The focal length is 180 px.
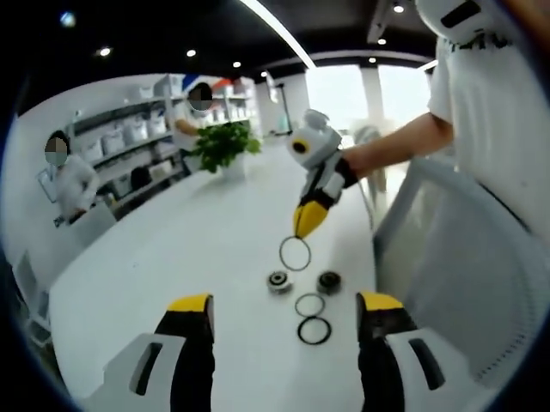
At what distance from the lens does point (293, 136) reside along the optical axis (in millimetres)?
261

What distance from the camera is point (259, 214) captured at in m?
0.532

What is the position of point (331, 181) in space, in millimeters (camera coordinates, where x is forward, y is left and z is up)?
(230, -66, 38)

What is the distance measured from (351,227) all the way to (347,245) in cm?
6.6

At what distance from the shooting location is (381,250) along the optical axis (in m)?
0.322

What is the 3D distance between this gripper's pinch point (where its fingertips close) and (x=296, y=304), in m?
0.163

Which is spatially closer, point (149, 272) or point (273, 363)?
point (273, 363)

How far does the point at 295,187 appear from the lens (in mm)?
671

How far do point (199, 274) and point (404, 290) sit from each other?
0.378 meters

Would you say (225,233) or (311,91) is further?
(311,91)

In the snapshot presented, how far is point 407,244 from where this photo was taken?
24.8 centimetres

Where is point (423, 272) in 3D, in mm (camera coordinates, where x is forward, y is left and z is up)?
(187, -198, -86)

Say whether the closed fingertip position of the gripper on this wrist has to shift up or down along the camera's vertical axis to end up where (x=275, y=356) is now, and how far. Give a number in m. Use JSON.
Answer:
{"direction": "down", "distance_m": 0.129}

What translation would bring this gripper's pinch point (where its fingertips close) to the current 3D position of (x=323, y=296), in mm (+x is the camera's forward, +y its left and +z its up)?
(141, -63, -74)

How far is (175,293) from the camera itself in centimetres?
29.7

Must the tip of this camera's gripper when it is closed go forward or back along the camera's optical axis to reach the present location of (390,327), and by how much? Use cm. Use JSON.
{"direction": "back", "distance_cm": 5.6}

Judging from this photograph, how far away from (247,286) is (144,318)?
0.227 metres

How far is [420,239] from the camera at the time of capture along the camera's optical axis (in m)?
0.217

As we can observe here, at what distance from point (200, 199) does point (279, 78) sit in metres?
5.328

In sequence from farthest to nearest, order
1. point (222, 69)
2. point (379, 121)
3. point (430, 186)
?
point (379, 121)
point (222, 69)
point (430, 186)

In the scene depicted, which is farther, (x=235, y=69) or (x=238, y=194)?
(x=235, y=69)

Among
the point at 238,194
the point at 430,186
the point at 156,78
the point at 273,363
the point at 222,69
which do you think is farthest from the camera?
the point at 222,69

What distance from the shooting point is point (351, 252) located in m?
0.330

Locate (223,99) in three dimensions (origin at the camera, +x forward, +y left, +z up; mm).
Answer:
(2995, 1140, 2209)

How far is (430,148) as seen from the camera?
24.0cm

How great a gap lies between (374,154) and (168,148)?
3050mm

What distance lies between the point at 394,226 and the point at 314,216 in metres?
0.192
